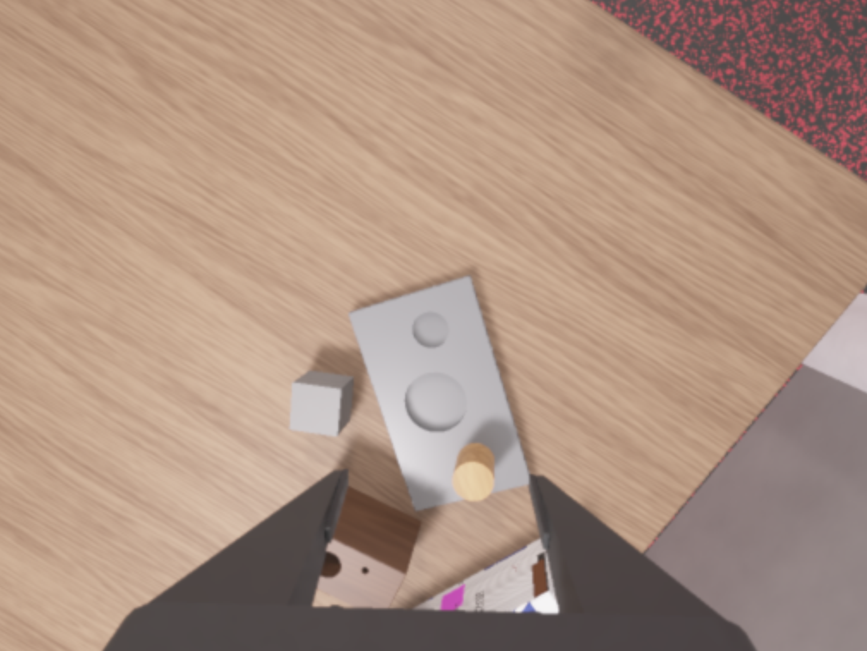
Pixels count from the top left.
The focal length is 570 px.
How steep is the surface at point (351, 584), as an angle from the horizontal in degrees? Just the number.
0
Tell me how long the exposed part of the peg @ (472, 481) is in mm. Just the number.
29
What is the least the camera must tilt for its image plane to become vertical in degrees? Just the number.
78
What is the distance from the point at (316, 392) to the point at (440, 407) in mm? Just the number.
74
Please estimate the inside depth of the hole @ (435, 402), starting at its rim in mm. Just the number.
5
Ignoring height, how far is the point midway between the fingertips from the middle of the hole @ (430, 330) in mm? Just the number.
28
